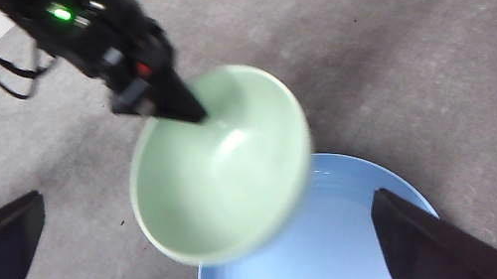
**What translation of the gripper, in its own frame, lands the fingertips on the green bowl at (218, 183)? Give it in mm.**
right 8 millimeters / down 120 millimeters / forward 202 millimeters

